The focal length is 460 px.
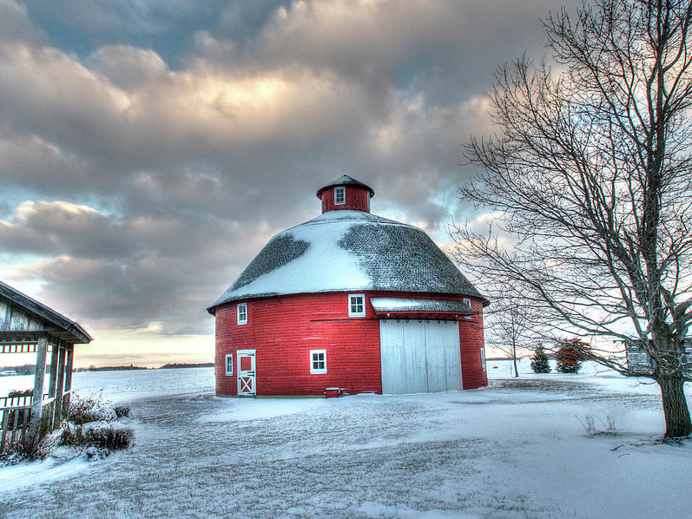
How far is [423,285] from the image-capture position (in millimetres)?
23364

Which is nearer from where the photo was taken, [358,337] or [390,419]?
[390,419]

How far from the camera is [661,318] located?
29.2 ft

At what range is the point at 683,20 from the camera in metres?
8.66

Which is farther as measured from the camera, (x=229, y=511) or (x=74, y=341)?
(x=74, y=341)

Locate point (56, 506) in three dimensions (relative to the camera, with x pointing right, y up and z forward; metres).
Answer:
(-4.14, -3.52, 6.40)

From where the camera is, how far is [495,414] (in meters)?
14.1

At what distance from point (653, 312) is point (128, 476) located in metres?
9.54

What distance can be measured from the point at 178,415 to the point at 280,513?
43.3ft

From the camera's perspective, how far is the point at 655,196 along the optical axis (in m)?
8.68

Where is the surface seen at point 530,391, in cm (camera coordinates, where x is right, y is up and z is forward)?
(891, -642, 2255)

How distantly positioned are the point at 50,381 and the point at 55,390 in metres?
0.31

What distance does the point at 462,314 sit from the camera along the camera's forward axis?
23.0 m

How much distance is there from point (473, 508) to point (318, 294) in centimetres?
1663

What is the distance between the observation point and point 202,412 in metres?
18.0

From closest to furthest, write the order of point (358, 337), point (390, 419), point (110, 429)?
point (110, 429)
point (390, 419)
point (358, 337)

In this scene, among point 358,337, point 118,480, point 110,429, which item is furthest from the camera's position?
point 358,337

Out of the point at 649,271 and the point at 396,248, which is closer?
the point at 649,271

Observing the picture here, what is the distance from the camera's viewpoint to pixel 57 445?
10.1m

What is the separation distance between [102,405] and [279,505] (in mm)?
17207

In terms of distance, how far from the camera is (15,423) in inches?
391

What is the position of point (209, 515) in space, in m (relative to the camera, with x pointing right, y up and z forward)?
(-1.78, -3.35, 5.92)

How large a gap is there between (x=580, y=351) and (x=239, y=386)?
60.6 feet
